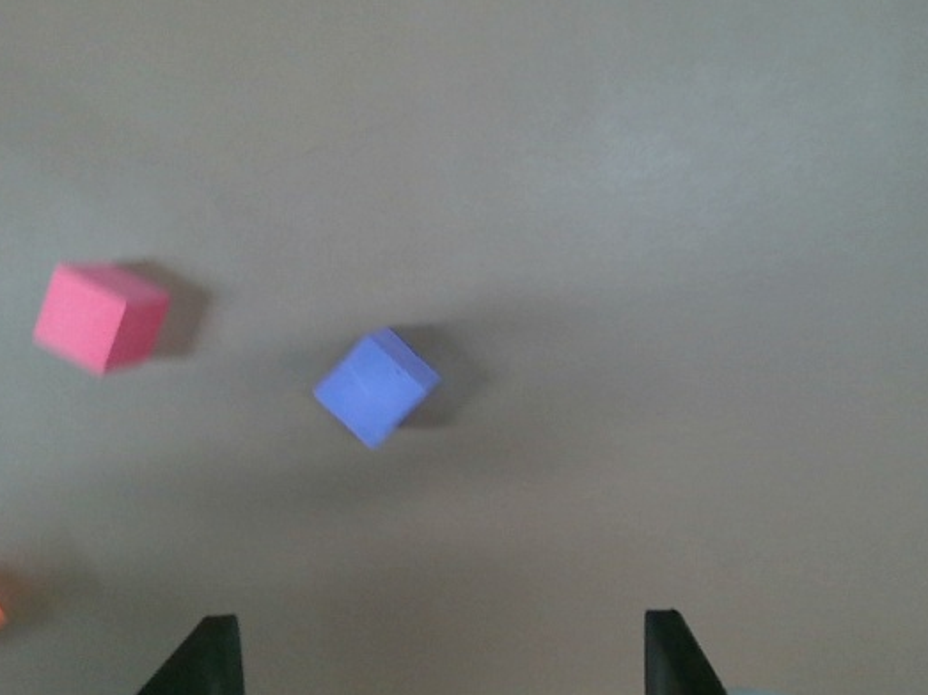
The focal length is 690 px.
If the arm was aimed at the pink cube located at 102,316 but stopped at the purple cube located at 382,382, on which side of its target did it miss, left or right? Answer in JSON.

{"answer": "right"}

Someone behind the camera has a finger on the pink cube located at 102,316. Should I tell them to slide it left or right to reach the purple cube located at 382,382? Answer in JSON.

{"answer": "right"}

